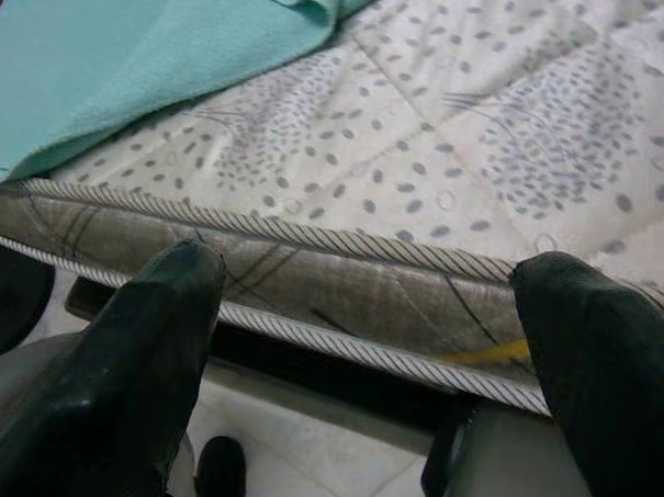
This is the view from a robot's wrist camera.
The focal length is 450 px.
Query: The point at 166,159 — depth?
Result: approx. 25.9 centimeters
Query: Could you estimate how far the point at 593,85 is from the camera?
Result: approx. 19.9 centimeters
Query: I need the actual distance from the point at 216,215 to the point at 166,159, not the on-screen one.
Result: approx. 5.9 centimeters
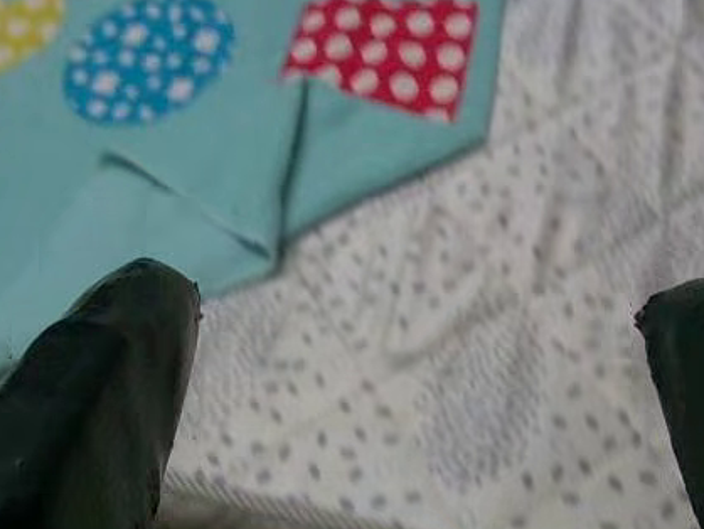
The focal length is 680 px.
Query: The point at 538,420 — depth?
Result: approx. 35.7 centimeters
Query: Could you estimate how far the point at 110,305 is from the camera?
Result: approx. 8.1 centimeters
Query: I need the actual distance from the point at 68,366 to the point at 538,420, not the on-screen one.
Result: approx. 32.3 centimeters
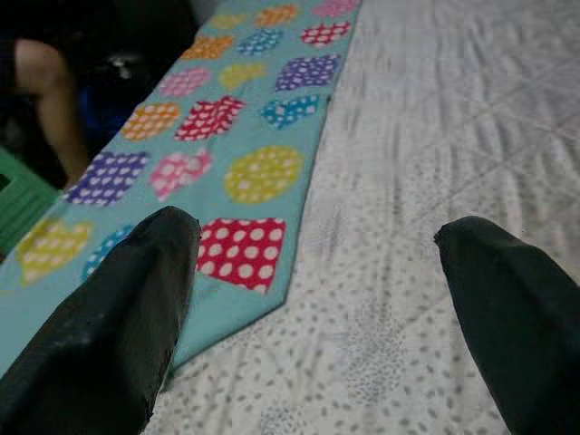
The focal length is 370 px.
Query: The point at 330,118 — depth?
Result: approx. 66.2 centimeters
Query: Could you estimate how far the point at 266,259 is from the camera?
Result: approx. 48.2 centimeters
Query: I need the actual distance from the point at 282,355 to the point at 316,132, not the on-screen one.
Result: approx. 38.5 centimeters
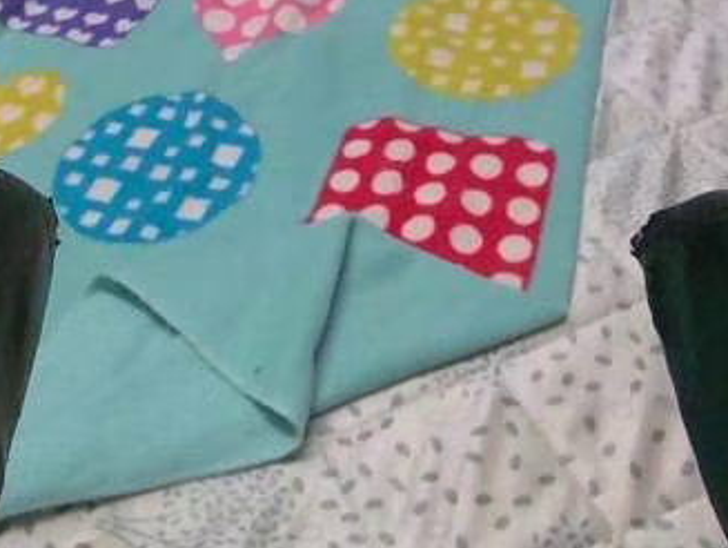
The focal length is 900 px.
Query: The point at 65,399 — depth?
Result: approx. 46.0 centimeters
Query: Could you estimate how far the point at 415,301 is from the camera?
Result: approx. 49.4 centimeters
Query: I need the actual distance from the point at 56,96 to the point at 377,533, not the on-screen one.
Result: approx. 37.8 centimeters
